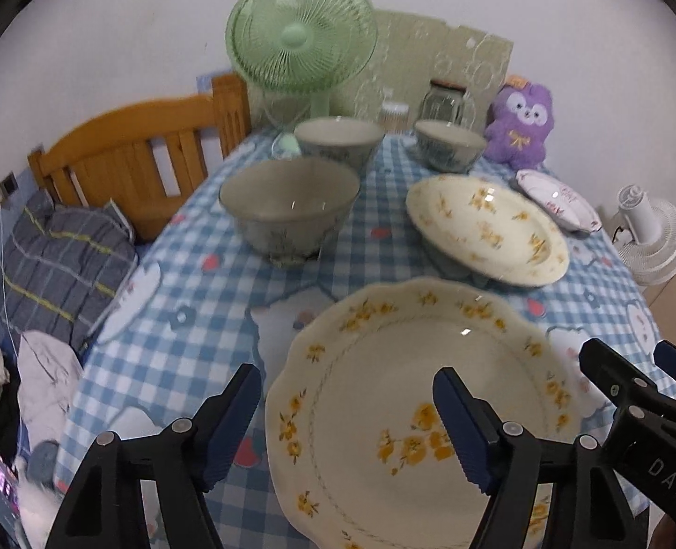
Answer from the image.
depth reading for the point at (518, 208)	32.4 centimetres
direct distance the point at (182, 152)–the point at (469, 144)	64.7 centimetres
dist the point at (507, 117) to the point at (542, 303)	41.3 centimetres
